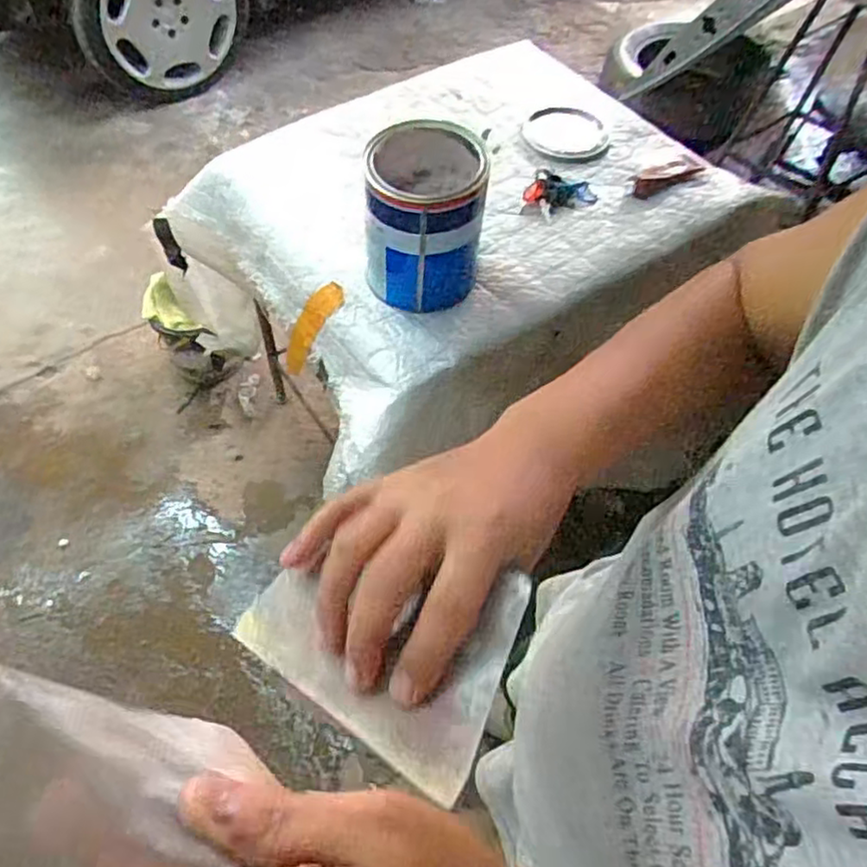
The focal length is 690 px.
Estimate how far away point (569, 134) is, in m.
1.26
